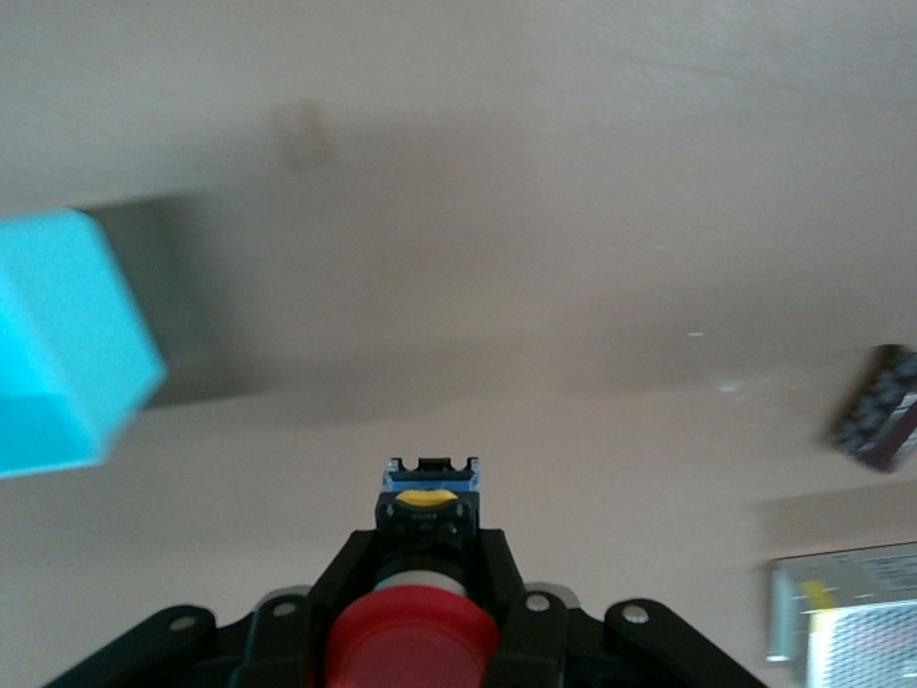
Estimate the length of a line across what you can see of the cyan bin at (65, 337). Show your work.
Physical size ≈ 11.6 cm
Opposite edges: (83, 214), (83, 466)
Size in the image = 466 − 214 = 252 px
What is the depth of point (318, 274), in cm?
28.0
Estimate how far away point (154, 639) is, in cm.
10.5
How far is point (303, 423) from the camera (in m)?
0.318
